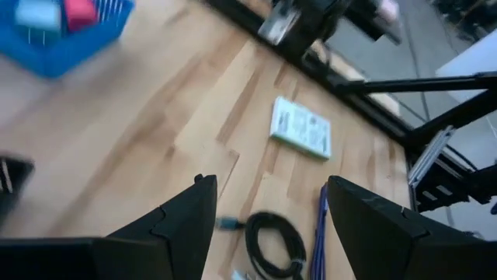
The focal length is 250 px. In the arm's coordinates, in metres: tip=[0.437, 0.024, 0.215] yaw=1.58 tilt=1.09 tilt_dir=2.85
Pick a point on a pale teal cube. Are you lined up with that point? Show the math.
Pale teal cube: pixel (37, 14)
Spot straight below the gripper: (162, 271)
Error right in the image ≈ -0.207 m
Error up in the image ≈ 0.241 m
Image right, in the arm's axes = (cos(yaw), sin(yaw)) = (cos(1.58), sin(1.58)) = (-0.009, 1.000)
Image up, in the arm's axes = (-sin(yaw), cos(yaw)) = (-1.000, -0.009)
Move = error right * image right + error up * image up = -0.207 * (-0.009, 1.000) + 0.241 * (-1.000, -0.009) = (-0.239, -0.209) m
New position = tip + move = (0.437, 0.024) + (-0.239, -0.209) = (0.198, -0.185) m
Length of the move = sqrt((-0.239)^2 + (-0.209)^2) = 0.317 m
Lined up (within 0.02 m)? 0.317 >= 0.02, so no
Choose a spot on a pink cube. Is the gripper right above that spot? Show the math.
Pink cube: pixel (79, 12)
Spot straight below the gripper: (162, 271)
Error right in the image ≈ -0.175 m
Error up in the image ≈ 0.268 m
Image right, in the arm's axes = (cos(yaw), sin(yaw)) = (cos(1.58), sin(1.58)) = (-0.009, 1.000)
Image up, in the arm's axes = (-sin(yaw), cos(yaw)) = (-1.000, -0.009)
Move = error right * image right + error up * image up = -0.175 * (-0.009, 1.000) + 0.268 * (-1.000, -0.009) = (-0.266, -0.177) m
New position = tip + move = (0.437, 0.024) + (-0.266, -0.177) = (0.171, -0.153) m
Length of the move = sqrt((-0.266)^2 + (-0.177)^2) = 0.320 m
Lined up (within 0.02 m)? 0.320 >= 0.02, so no
